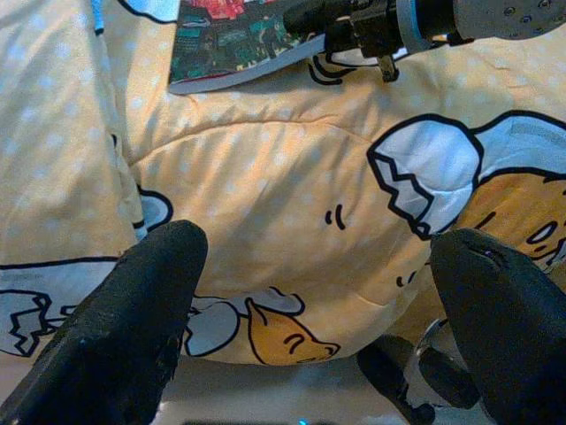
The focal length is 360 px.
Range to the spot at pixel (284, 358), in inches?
21.3 inches
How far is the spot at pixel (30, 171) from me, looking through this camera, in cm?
28.4 centimeters
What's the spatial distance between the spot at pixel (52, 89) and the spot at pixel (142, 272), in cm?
27.7 centimeters
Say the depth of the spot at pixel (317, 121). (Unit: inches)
12.7 inches
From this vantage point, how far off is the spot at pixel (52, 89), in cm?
27.9 centimeters
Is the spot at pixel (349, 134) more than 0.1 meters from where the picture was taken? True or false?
True
